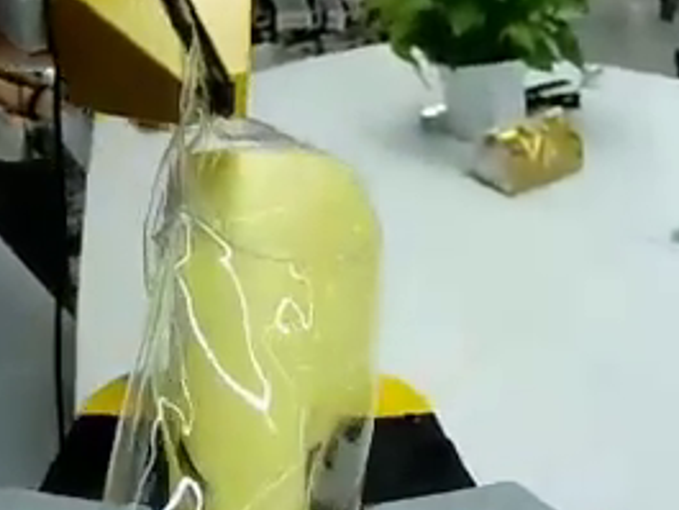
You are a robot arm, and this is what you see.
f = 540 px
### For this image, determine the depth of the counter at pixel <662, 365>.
It's about 36.4 cm away.

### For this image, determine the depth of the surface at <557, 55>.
It's about 75.4 cm away.

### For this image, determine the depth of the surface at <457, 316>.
It's about 47.8 cm away.

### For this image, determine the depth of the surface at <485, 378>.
It's about 40.3 cm away.

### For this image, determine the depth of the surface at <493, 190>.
It's about 69.4 cm away.

